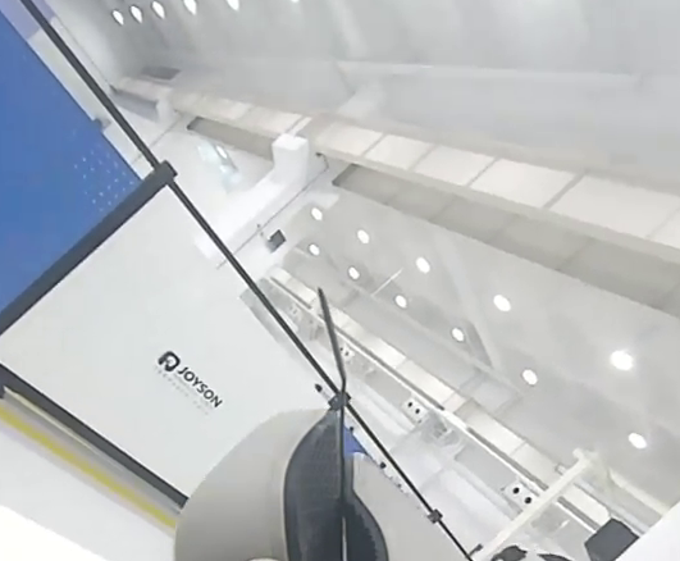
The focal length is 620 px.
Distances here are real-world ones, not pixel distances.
Q: Length of the straight line joining the spot at (516, 16) and the spot at (656, 17)?
A: Approx. 0.94 meters.
Q: Length of the straight line joining the spot at (667, 551) and the spot at (590, 131)?
A: Approx. 2.82 meters.
Q: Length of the straight line joining the spot at (85, 241) and the spot at (146, 464)?
A: Approx. 1.04 meters.
Q: whats closer to the camera the spot at (667, 551) or the spot at (656, 17)
A: The spot at (667, 551).
Q: Tell me the distance between the camera and the spot at (516, 16).
A: Approx. 4.29 meters.
